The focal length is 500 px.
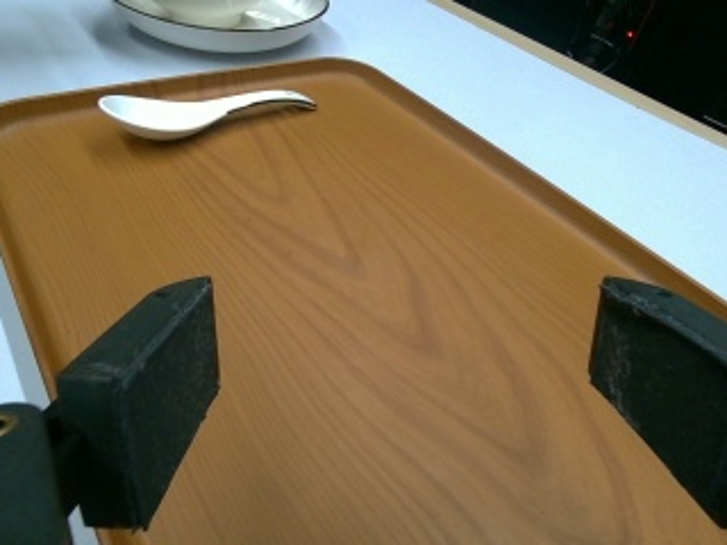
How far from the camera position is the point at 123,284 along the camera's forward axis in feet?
0.67

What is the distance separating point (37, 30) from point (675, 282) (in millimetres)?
463

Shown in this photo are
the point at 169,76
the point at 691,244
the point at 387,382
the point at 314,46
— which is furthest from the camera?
the point at 314,46

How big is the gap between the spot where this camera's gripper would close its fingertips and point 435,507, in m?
0.08

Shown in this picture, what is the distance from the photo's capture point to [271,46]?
378 mm

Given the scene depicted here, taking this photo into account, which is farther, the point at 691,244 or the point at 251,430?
the point at 691,244

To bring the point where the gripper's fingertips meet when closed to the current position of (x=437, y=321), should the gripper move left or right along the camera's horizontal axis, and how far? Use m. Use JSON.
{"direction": "right", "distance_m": 0.023}

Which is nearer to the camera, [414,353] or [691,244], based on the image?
[414,353]

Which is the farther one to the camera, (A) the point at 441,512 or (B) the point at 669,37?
(B) the point at 669,37

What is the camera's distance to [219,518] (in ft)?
0.47

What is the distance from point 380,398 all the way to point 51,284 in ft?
0.46

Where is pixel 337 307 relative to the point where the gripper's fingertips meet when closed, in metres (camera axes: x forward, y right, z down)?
(0.098, -0.020, 0.009)

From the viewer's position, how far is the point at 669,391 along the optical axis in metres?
0.08

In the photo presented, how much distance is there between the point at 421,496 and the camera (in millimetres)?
157

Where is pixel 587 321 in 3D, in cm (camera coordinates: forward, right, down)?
(22.6, 10.2, 2.2)

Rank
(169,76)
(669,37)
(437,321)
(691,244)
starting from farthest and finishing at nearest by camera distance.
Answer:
(669,37)
(169,76)
(691,244)
(437,321)

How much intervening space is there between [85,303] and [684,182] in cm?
36.8

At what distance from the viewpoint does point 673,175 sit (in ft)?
1.12

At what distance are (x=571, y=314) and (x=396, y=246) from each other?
0.09 metres

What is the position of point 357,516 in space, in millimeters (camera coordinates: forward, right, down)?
(150, -2, 74)

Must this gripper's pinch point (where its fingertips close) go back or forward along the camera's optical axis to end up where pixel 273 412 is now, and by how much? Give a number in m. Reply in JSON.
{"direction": "forward", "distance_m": 0.059}

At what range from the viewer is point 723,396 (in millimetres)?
70

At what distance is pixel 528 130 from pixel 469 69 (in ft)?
0.35

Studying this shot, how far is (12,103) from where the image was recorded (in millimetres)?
270

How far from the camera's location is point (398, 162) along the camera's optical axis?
0.993 ft

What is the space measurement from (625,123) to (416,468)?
0.36 meters

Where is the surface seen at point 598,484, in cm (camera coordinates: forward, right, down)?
(16.7, 8.0, 7.2)
